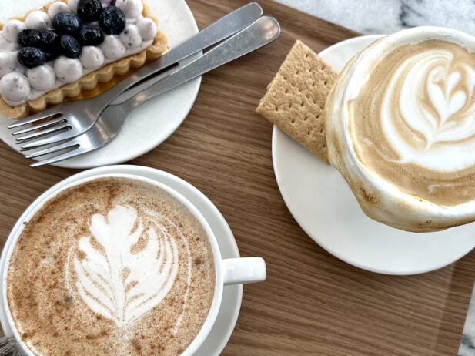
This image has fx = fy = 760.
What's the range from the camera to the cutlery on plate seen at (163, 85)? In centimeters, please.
47.7cm.
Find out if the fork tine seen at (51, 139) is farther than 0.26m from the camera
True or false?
True.
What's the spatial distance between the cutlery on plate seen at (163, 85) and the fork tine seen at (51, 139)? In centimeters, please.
7.6cm.
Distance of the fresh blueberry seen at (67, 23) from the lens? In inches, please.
17.8in.
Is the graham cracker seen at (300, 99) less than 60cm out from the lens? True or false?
True.
